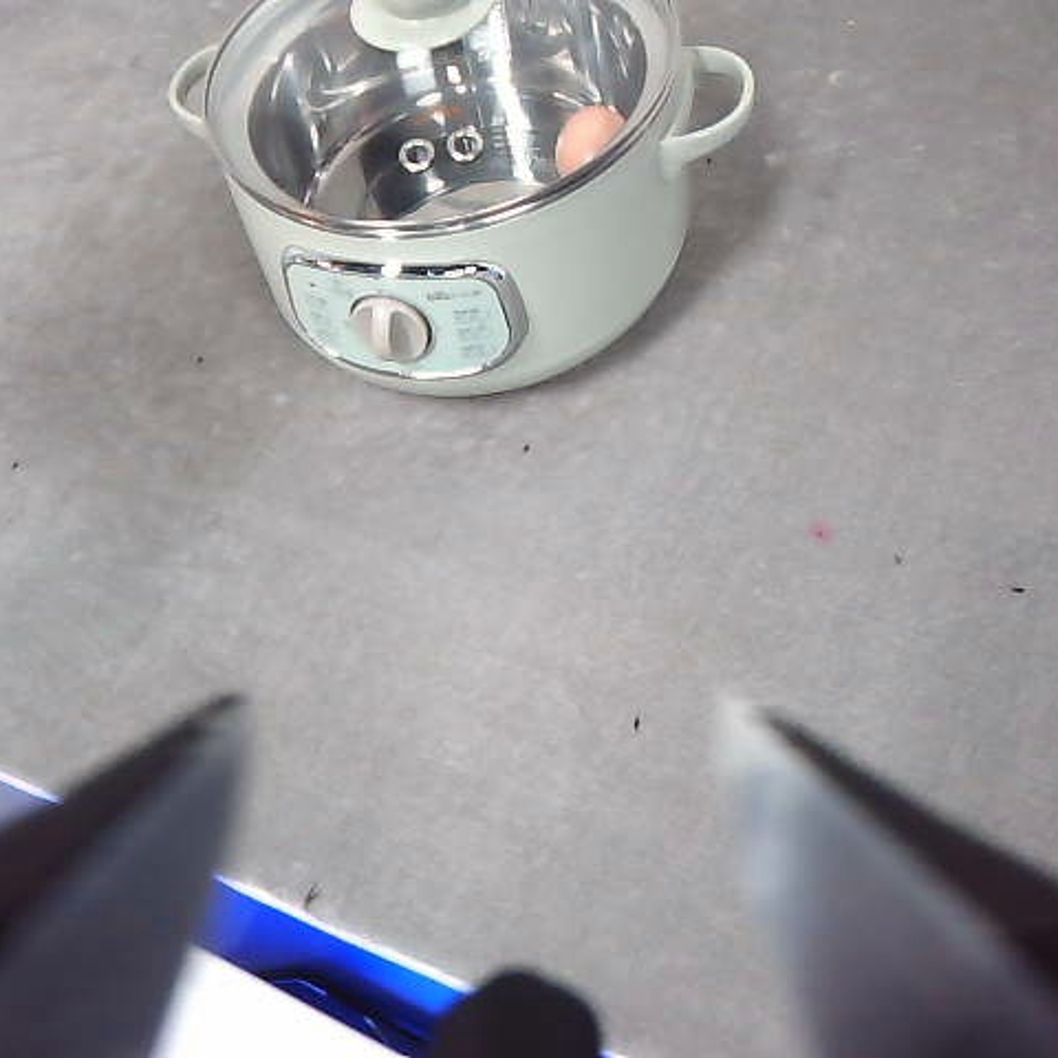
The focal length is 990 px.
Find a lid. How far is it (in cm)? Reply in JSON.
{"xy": [362, 115], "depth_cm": 56.6}
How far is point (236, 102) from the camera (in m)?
0.51
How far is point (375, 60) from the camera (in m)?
0.55
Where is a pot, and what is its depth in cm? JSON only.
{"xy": [455, 170], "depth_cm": 59.3}
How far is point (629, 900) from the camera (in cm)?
41.4
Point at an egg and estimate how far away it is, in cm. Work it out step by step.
Pixel: (591, 126)
Edge pixels: (556, 164), (612, 108)
Apparent size = √((612 − 556)² + (164 − 108)²) = 79 px
Physical size ≈ 4.4 cm
Distance from the camera = focal length × physical size / apparent size = 990 × 4.4 / 79 = 55.1 cm
